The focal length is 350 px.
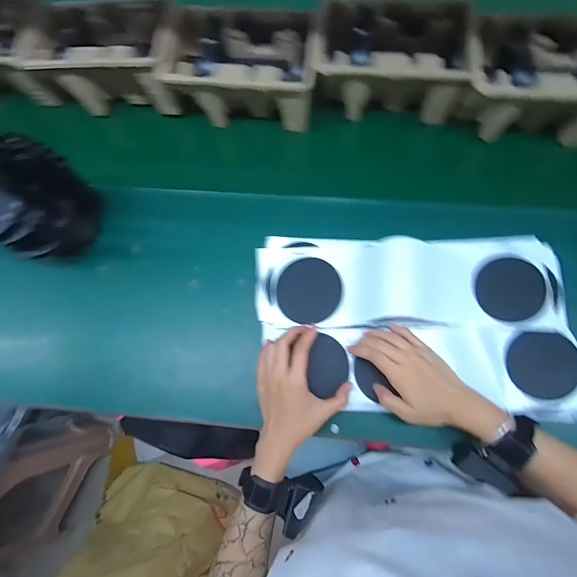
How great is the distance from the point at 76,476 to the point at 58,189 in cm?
93.3

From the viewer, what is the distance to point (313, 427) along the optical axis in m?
0.428

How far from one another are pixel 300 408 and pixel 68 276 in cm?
40.9

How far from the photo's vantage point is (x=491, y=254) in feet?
1.578

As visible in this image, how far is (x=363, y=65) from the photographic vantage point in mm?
512

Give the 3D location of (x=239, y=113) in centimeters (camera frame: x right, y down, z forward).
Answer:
(-8.4, -30.6, 61.4)

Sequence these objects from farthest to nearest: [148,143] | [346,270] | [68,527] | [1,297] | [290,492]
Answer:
1. [68,527]
2. [148,143]
3. [1,297]
4. [346,270]
5. [290,492]

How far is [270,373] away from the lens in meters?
0.439

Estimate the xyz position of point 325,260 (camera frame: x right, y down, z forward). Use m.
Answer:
(0.054, -0.040, 0.499)

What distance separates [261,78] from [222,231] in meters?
0.224

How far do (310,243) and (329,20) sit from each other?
1.147 feet

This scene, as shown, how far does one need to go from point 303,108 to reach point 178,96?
0.693 ft

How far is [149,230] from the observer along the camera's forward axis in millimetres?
549

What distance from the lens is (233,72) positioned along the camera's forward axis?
1.645 feet

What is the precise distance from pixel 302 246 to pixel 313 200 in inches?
3.40

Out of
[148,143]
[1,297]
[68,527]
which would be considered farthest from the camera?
[68,527]

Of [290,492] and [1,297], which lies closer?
[290,492]

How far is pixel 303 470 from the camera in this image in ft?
1.905

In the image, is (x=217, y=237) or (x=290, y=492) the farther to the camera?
(x=217, y=237)

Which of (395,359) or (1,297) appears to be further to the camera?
(1,297)

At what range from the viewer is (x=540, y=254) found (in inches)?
19.00

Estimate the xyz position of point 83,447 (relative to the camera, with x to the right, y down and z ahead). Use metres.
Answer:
(-0.626, 0.485, 1.079)

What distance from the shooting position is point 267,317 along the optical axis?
1.588 ft
